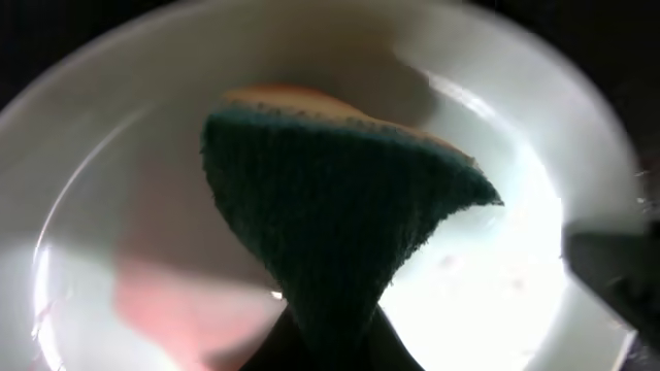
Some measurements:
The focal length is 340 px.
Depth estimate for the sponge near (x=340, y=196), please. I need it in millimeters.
about 62 mm

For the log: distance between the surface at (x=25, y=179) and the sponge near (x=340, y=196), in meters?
about 0.076 m

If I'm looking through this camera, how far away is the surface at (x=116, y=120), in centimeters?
about 7.8 cm

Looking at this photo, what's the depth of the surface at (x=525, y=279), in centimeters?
about 11.1 cm

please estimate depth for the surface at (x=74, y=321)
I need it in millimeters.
about 94 mm

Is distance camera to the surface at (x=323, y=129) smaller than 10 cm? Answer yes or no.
yes

